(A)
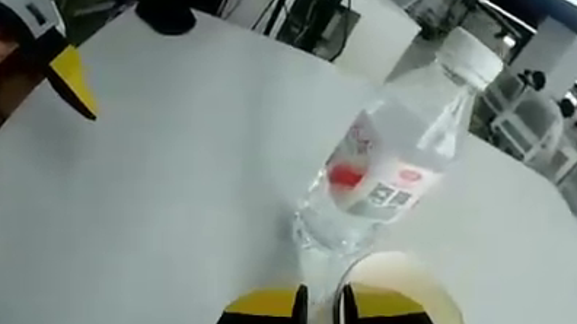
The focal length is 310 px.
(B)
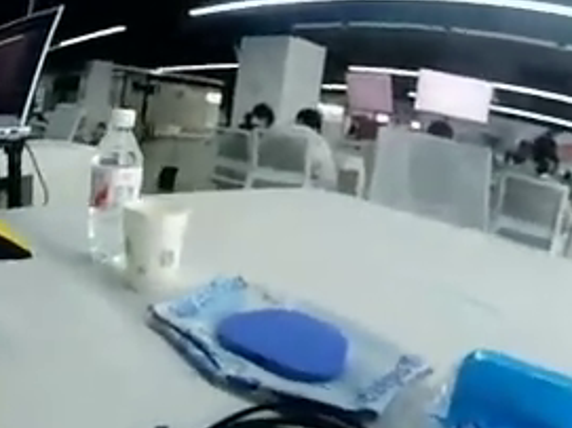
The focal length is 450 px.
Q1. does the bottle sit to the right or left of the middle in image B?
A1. left

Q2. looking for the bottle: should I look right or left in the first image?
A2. right

